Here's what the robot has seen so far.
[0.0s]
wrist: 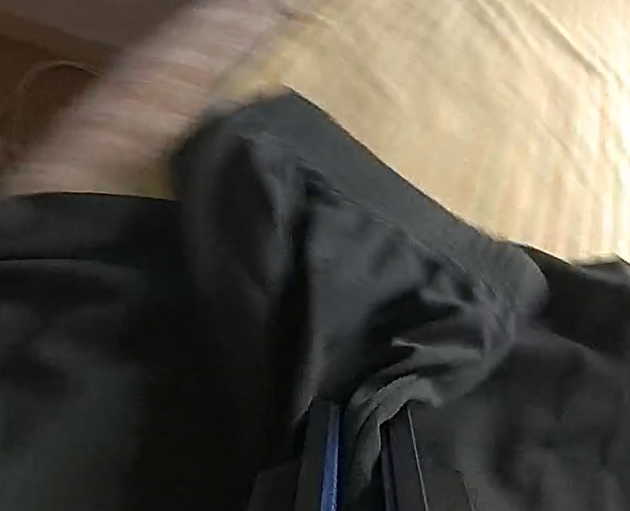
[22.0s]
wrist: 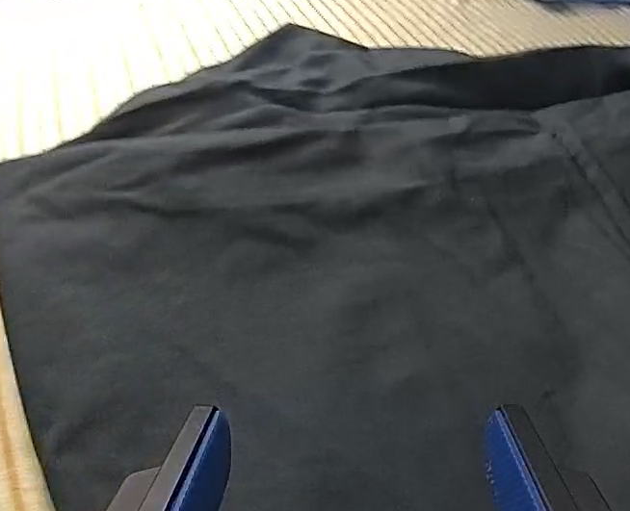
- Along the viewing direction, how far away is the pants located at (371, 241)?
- 19.4 cm
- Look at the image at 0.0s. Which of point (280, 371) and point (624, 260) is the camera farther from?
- Point (624, 260)
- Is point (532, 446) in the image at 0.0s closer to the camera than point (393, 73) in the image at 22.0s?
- Yes
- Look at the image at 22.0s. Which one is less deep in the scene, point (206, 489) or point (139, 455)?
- Point (206, 489)
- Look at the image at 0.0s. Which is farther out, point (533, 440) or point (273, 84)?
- Point (273, 84)
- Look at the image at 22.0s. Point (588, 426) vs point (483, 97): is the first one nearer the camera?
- Yes
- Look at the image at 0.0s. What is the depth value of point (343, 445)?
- 11.1 cm
